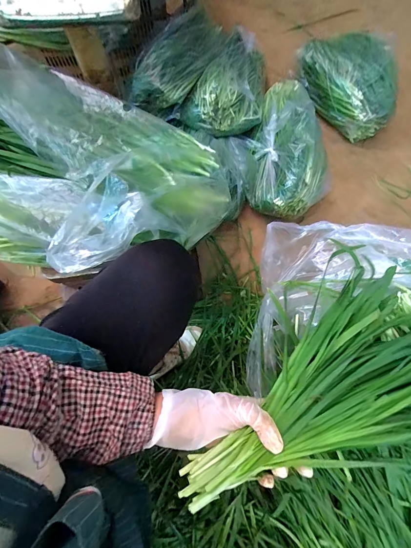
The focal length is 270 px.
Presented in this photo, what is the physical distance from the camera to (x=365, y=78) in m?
0.848

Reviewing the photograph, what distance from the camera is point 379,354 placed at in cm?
35.9

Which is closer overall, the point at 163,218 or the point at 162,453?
the point at 163,218

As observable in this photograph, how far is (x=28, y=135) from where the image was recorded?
42.3 centimetres

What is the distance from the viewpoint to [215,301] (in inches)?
29.96

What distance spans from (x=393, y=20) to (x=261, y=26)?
56.9cm

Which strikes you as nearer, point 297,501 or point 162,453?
point 297,501

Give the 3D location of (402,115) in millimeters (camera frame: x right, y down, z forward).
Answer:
(692, -557, 953)

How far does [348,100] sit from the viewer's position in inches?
33.95

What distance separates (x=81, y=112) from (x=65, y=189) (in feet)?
0.541

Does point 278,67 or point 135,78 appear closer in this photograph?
point 135,78

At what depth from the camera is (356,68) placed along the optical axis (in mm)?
858

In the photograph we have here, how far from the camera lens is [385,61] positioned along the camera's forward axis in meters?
0.839

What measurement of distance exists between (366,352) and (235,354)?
1.148 ft

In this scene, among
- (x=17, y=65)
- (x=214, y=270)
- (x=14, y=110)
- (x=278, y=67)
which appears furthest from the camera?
(x=278, y=67)

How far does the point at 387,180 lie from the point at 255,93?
1.741 feet

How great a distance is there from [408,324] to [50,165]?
63.6 cm

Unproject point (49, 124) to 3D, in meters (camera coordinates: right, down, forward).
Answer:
(-0.263, -0.251, 0.457)

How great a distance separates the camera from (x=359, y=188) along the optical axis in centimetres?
89.6

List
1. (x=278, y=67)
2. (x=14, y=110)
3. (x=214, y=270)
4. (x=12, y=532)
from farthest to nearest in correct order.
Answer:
(x=278, y=67) → (x=214, y=270) → (x=14, y=110) → (x=12, y=532)

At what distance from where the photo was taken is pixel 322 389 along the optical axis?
33.8cm

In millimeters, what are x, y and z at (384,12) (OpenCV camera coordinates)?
(792, -1153, 1201)

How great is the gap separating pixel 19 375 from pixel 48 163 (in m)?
0.369
